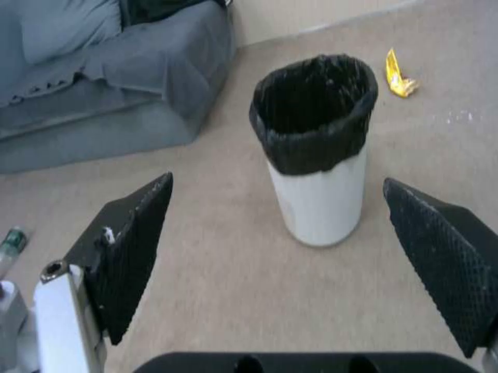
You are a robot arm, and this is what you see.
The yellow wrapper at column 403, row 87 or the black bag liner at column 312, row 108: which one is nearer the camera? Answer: The black bag liner.
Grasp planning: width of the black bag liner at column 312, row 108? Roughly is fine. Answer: 21 centimetres.
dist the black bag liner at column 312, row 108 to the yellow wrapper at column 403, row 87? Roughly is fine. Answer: 41 centimetres.
